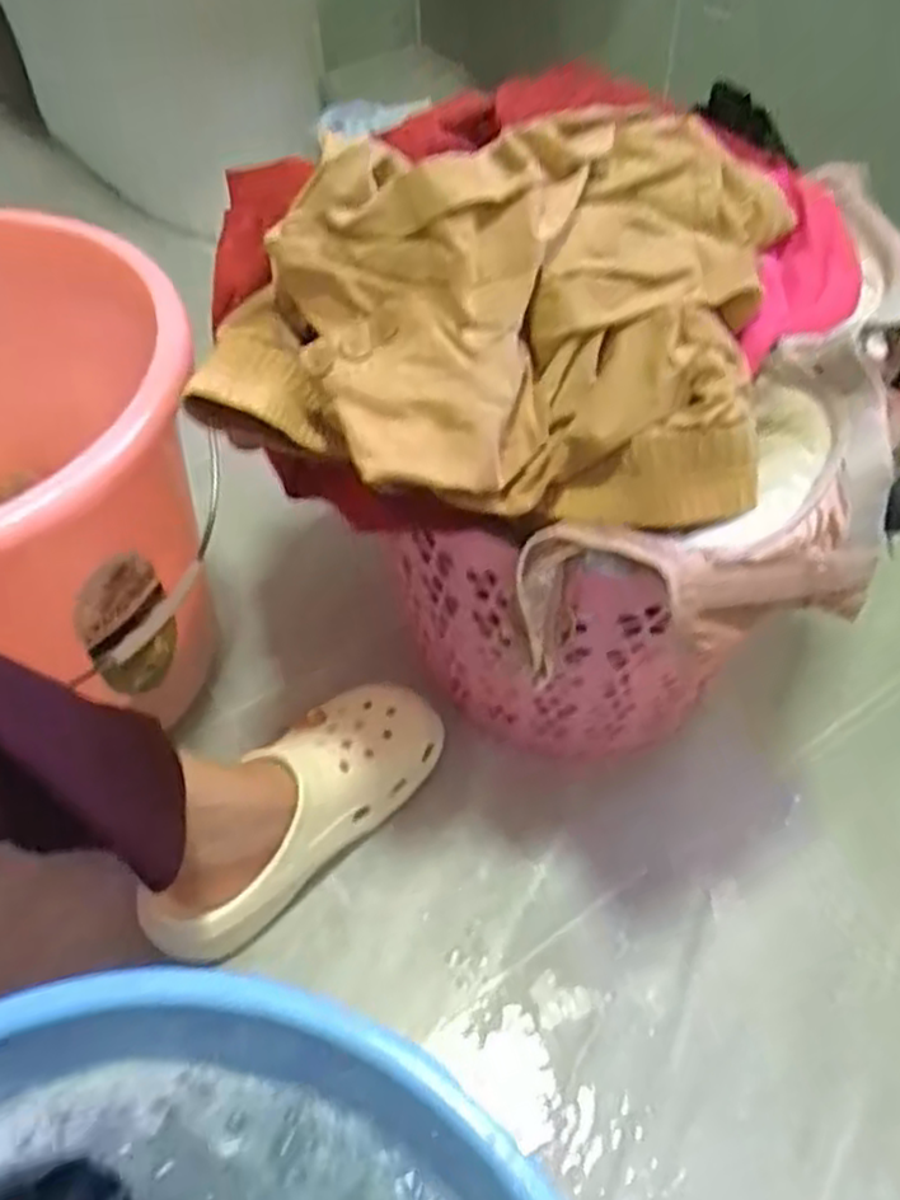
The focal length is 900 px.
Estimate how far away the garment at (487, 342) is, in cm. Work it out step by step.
Edge pixels: (185, 387), (750, 383)
True span ≈ 30.1 cm
Span in the image = √((750 − 185)² + (387 − 383)²) = 565 px
Distance from the camera = focal length × true span / span in the image = 900 × 30.1 / 565 = 47.9 cm
